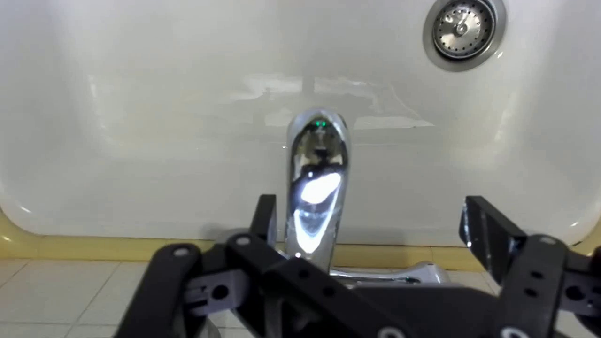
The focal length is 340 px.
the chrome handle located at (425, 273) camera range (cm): 27.3
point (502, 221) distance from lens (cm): 13.0
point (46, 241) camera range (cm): 42.3
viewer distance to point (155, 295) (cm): 8.9
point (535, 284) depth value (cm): 8.7
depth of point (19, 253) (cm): 41.9
